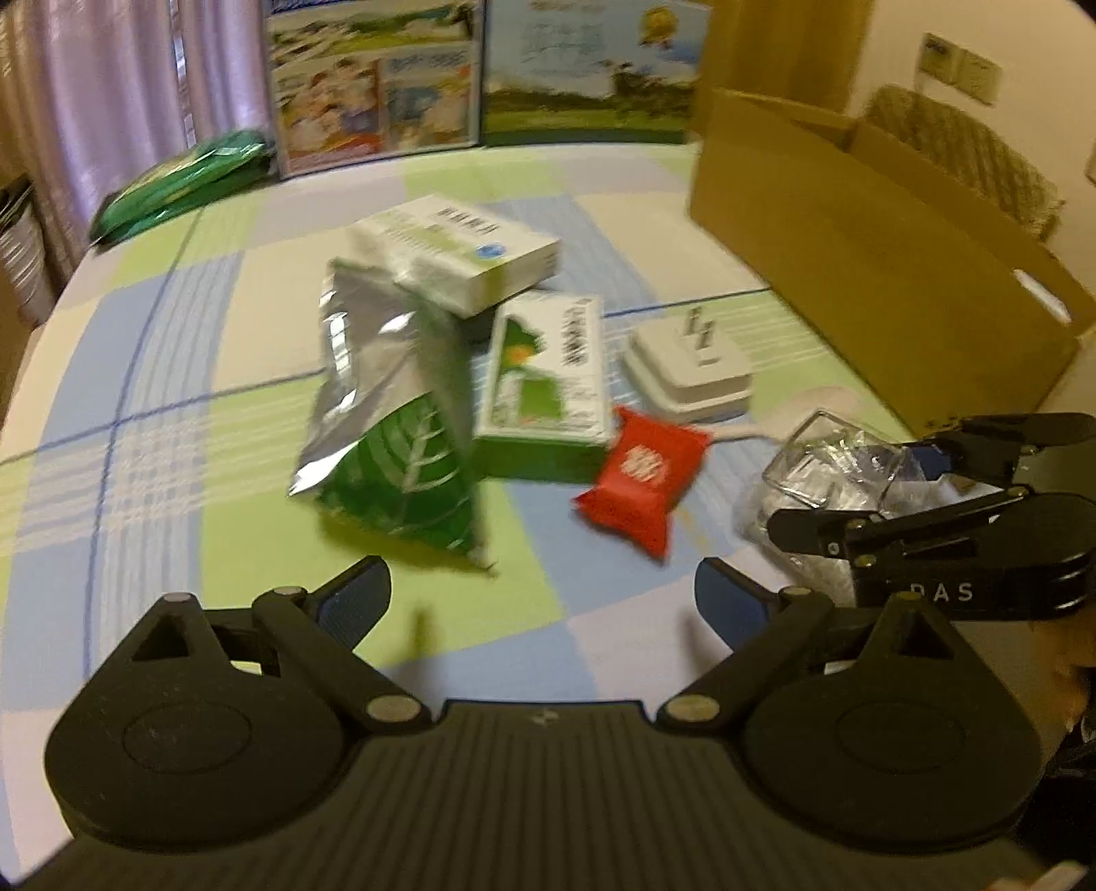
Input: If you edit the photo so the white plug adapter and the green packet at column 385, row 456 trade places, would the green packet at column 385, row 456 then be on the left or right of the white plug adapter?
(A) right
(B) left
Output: (A)
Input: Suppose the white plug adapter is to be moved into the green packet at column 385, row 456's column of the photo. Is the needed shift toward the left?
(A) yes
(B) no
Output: (A)
